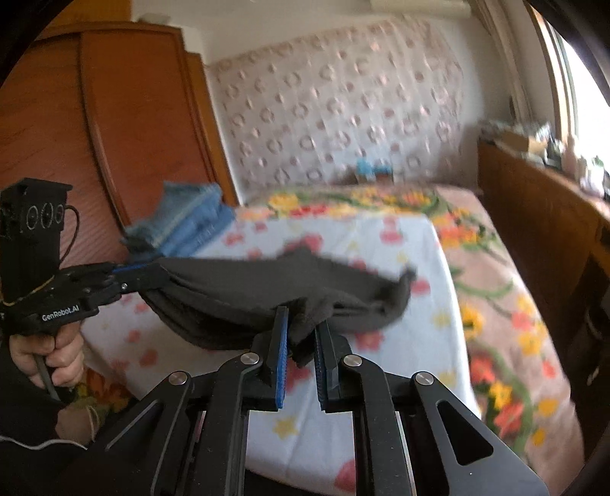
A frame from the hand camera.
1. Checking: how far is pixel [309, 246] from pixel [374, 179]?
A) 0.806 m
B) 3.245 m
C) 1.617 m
C
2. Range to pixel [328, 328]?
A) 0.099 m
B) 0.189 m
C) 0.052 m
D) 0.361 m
A
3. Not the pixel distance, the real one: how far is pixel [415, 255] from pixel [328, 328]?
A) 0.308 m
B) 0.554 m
A
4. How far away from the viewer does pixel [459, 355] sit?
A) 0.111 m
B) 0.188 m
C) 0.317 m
B
